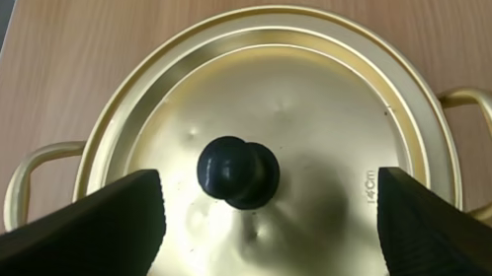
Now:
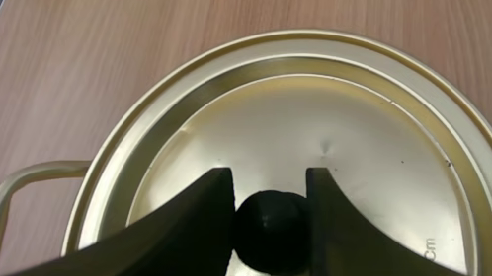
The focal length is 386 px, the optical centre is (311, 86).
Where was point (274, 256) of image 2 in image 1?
[239, 185]
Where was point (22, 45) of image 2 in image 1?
[31, 57]
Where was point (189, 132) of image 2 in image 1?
[172, 104]
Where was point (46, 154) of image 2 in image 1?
hidden
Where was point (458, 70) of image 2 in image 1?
[418, 25]
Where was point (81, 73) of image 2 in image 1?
[85, 74]
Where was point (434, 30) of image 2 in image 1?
out of view
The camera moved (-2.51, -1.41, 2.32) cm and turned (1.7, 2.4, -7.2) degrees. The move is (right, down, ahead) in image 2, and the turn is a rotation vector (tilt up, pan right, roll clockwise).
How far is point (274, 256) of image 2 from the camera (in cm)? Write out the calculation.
Same point in image 1: (239, 185)
Lens distortion: small
With the camera's turn undone = (239, 185) rotated by (-1.7, -2.4, 7.2) degrees = (209, 187)
Shift in y = 187 − 256 = -69 px
Pixels from centre = 187 − 86 = 101 px
Depth = (focal length × move down − pixels from centre × move ahead) / shift = (386 × (-1.41) − 101 × 2.32) / (-69) = (-544.26 − 234.32) / (-69) = -778.58 / (-69) = 11.3 cm
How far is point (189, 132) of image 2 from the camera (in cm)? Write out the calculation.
Same point in image 1: (172, 104)
Lens distortion: small
With the camera's turn undone = (172, 104) rotated by (-1.7, -2.4, 7.2) degrees = (151, 97)
Shift in x = 151 − 189 = -38 px
Pixels from centre = 151 − 311 = -160 px
Depth = (focal length × move right − pixels from centre × move ahead) / shift = (386 × (-2.51) − (-160) × 2.32) / (-38) = (-968.86 − (-371.2)) / (-38) = -597.66 / (-38) = 15.7 cm
